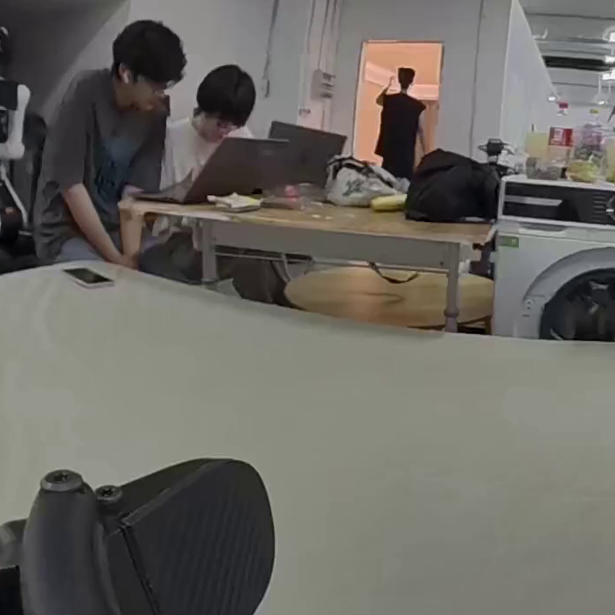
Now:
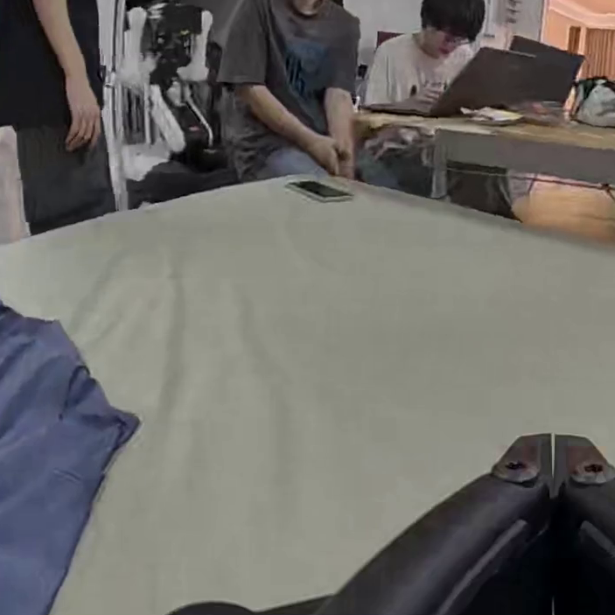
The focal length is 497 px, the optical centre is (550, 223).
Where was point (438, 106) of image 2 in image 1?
[190, 194]
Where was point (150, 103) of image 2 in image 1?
out of view
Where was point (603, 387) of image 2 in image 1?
[233, 441]
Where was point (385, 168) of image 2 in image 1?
[167, 253]
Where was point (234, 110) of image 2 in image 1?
[30, 195]
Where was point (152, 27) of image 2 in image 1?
out of view
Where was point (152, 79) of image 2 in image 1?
out of view
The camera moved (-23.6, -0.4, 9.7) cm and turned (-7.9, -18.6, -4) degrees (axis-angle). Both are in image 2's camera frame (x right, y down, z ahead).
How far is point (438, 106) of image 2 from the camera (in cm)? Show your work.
In image 1: (190, 194)
Lens distortion: too large to triangulate
Depth by eye ≈ 108.3 cm
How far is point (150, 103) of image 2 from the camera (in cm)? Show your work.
In image 1: out of view, so can't triangulate
Depth by eye ≈ 217.4 cm
